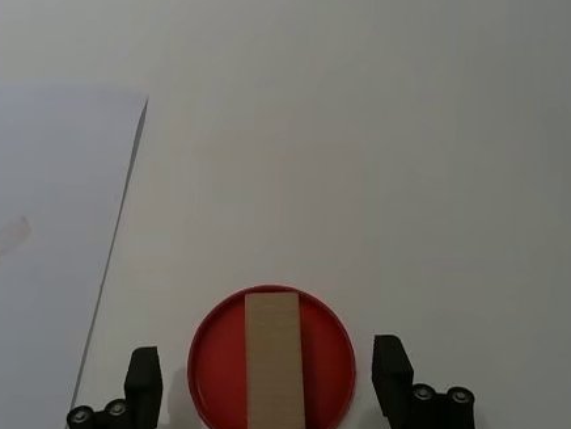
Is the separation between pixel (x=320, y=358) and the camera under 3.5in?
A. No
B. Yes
A. No
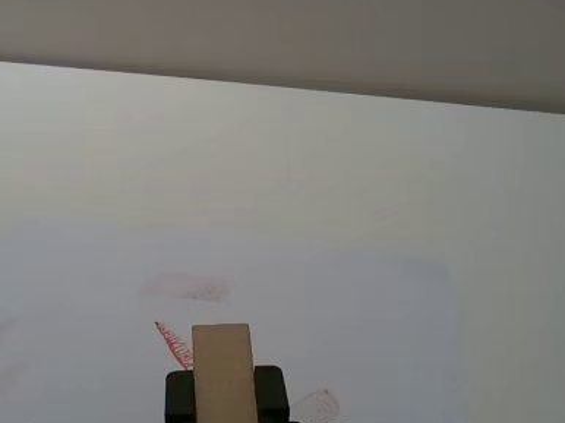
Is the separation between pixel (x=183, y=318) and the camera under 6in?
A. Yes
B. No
B. No
